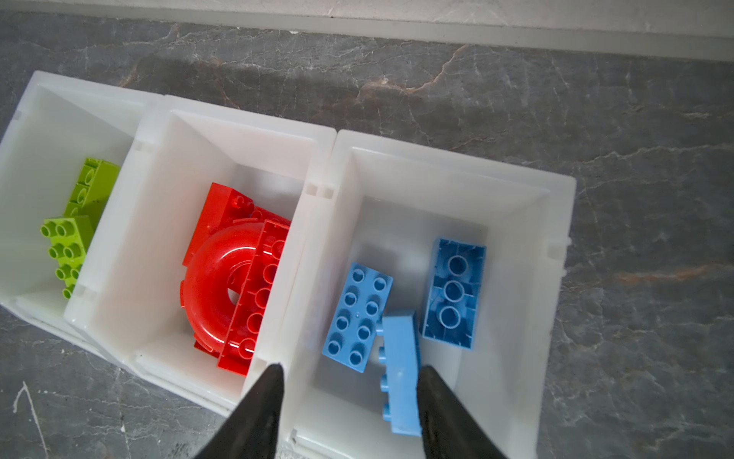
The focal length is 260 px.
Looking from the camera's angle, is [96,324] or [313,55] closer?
[96,324]

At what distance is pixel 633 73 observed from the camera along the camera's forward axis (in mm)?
201

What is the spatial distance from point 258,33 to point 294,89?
0.08 meters

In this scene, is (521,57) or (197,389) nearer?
(197,389)

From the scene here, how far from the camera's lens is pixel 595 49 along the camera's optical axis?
0.21 meters

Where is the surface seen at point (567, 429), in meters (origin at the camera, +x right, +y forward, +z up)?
(0.143, 0.169, -0.123)

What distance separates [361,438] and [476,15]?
33.4 centimetres

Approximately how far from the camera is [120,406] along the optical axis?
0.720ft

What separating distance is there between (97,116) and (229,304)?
0.642 feet

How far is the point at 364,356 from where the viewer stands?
0.17m

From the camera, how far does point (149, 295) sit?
179 mm

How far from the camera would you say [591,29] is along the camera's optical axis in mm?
222

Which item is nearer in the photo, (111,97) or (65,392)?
(111,97)

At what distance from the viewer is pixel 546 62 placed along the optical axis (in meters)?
0.21

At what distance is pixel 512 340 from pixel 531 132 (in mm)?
163

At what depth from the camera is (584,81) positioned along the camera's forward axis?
206 mm

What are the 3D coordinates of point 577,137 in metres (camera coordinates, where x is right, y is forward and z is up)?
(0.177, 0.199, 0.068)

